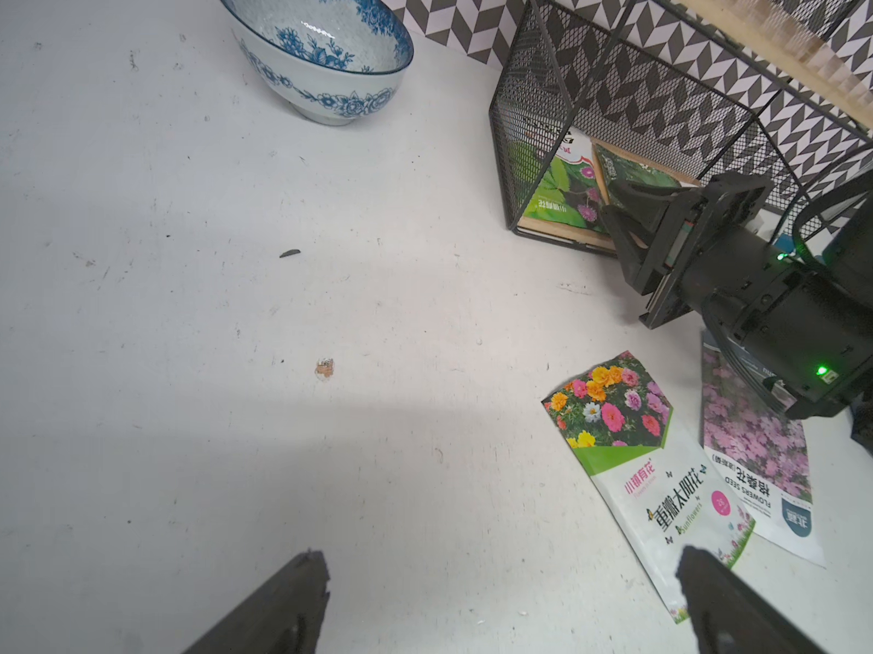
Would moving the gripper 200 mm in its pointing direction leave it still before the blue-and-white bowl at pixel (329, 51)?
Yes
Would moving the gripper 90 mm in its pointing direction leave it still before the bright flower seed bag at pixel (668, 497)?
Yes
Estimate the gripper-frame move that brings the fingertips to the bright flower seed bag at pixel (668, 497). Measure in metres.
Move the gripper 0.132 m right, 0.115 m down and 0.118 m forward.
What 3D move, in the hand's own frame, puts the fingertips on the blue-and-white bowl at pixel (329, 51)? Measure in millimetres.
The fingertips will meet the blue-and-white bowl at pixel (329, 51) after a gripper-frame move of 115 mm left, 150 mm up and 293 mm forward.
